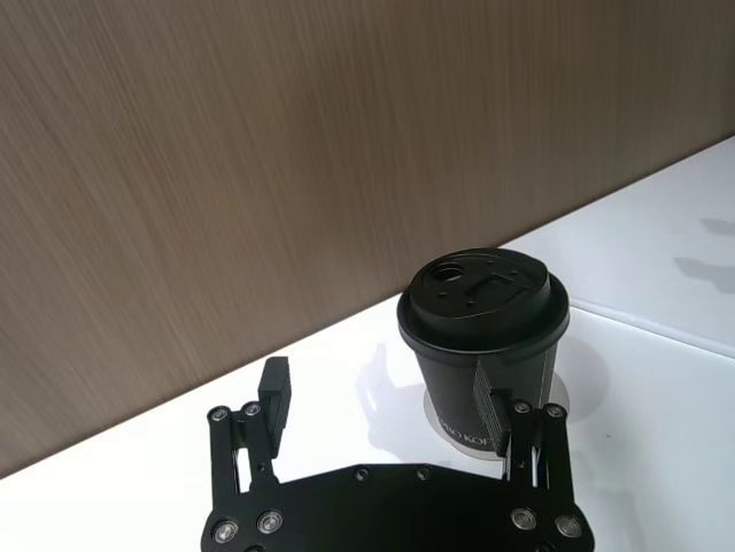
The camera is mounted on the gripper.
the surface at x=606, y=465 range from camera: 23.8 cm.
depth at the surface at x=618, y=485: 22.7 cm.
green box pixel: Not in view.
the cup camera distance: 20.3 cm.
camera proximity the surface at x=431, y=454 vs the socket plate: Socket plate not visible.
